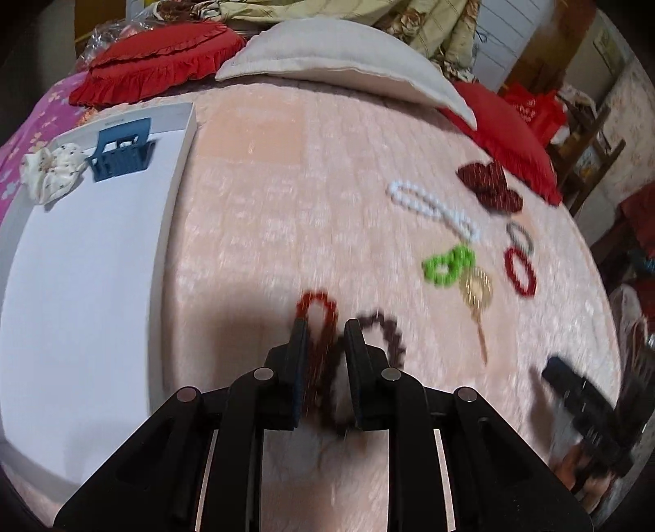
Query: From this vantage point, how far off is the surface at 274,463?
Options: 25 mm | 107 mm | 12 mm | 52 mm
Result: 107 mm
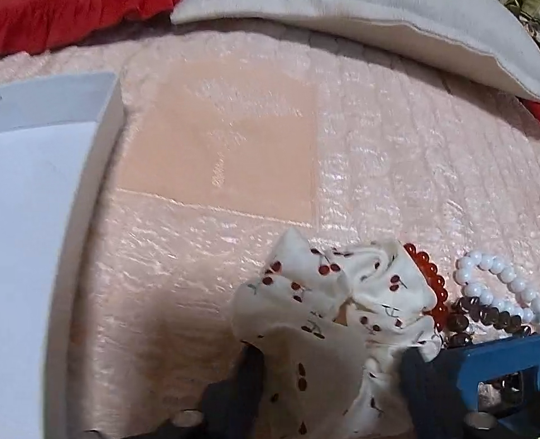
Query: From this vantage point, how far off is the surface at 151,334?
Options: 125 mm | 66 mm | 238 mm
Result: 125 mm
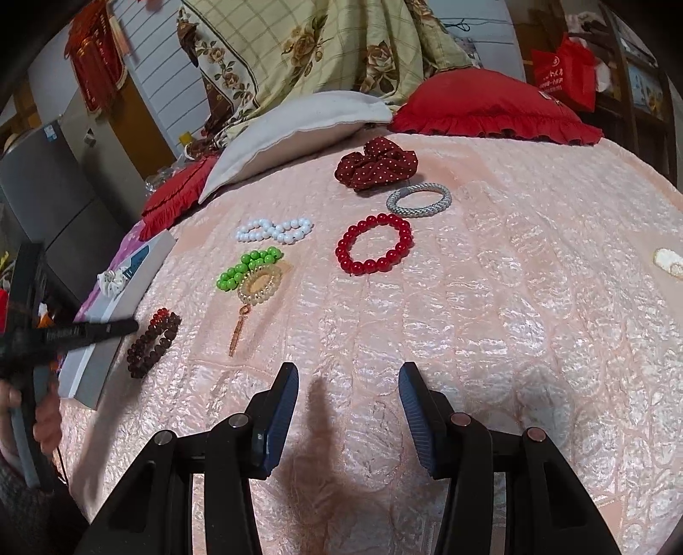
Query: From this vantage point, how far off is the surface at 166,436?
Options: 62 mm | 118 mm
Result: 62 mm
